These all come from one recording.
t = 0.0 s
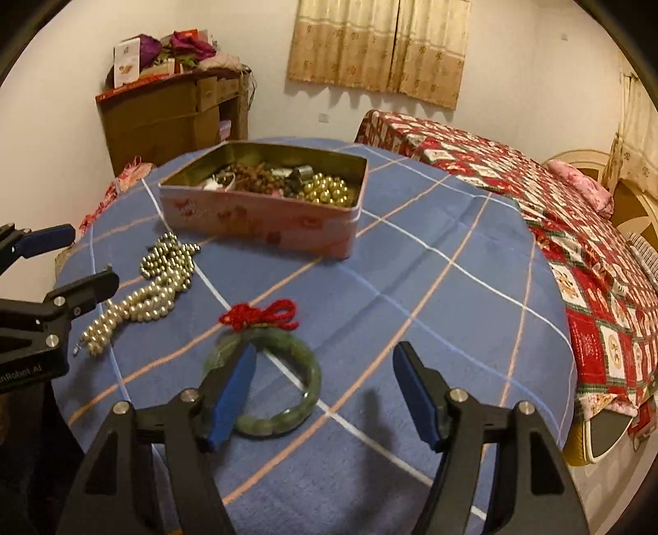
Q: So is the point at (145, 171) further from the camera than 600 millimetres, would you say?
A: Yes.
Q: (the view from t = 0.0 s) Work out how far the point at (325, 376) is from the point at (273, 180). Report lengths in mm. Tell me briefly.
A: Approximately 211 millimetres.
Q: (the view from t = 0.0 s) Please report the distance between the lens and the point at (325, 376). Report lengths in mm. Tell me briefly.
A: About 142 millimetres from the camera.
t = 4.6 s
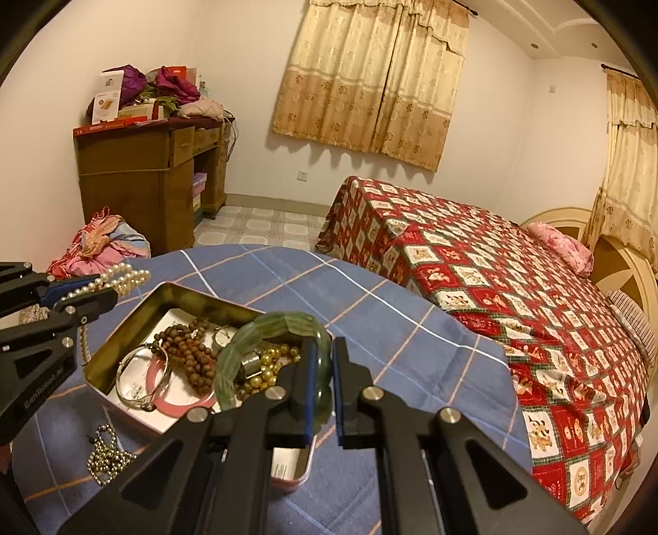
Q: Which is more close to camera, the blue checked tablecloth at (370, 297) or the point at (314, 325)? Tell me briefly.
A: The point at (314, 325) is closer.
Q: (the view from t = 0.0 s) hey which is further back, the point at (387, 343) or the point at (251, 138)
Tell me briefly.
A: The point at (251, 138) is farther.
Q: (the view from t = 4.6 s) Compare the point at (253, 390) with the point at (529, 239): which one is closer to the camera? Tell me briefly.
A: The point at (253, 390) is closer to the camera.
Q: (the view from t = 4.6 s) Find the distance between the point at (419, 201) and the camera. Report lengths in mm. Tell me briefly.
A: That's 1106 millimetres.
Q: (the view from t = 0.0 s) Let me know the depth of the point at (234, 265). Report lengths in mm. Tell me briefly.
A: Somewhere near 200 millimetres.
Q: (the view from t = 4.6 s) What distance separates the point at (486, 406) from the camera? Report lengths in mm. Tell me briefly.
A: I'd say 224 millimetres.
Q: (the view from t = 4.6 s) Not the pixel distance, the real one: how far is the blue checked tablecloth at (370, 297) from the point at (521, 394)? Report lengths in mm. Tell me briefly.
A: ~291 millimetres
